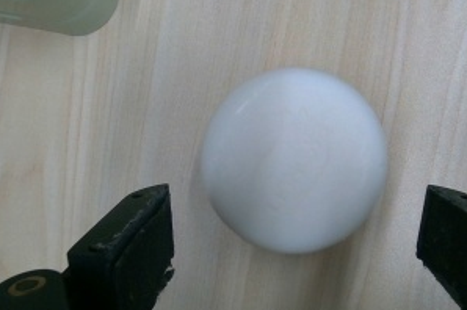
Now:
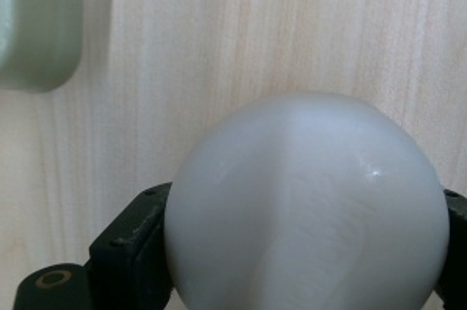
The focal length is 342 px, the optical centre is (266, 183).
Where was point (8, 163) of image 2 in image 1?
[42, 94]
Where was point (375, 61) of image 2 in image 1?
[365, 17]
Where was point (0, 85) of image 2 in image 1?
[48, 10]
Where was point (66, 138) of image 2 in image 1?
[93, 75]
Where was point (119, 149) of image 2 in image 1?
[136, 86]
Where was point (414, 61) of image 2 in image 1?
[401, 18]
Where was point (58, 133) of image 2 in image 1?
[88, 70]
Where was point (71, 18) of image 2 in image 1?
out of view
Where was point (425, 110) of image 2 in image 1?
[412, 62]
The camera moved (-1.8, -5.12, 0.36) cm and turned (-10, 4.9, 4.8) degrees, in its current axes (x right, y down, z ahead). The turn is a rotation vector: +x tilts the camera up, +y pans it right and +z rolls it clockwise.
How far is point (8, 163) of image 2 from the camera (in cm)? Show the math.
Same point in image 1: (42, 94)
Lens distortion: small
Without the rotation = (42, 94) rotated by (10, -4.9, -4.8) degrees = (-29, 42)
Parallax in y = 42 - 163 = -121 px
Pixels from centre = 42 - 183 = -141 px
Depth = (focal length * move down - pixels from centre * move ahead) / parallax = (342 * (-5.12) - (-141) * 0.36) / (-121) = (-1751.04 - (-50.76)) / (-121) = -1700.28 / (-121) = 14.1 cm
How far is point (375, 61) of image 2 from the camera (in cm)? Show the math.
Same point in image 1: (365, 17)
Lens distortion: small
Without the rotation = (365, 17) rotated by (10, -4.9, -4.8) degrees = (325, -67)
Parallax in y = -67 - 61 = -128 px
Pixels from centre = -67 - 183 = -250 px
Depth = (focal length * move down - pixels from centre * move ahead) / parallax = (342 * (-5.12) - (-250) * 0.36) / (-128) = (-1751.04 - (-90)) / (-128) = -1661.04 / (-128) = 13.0 cm
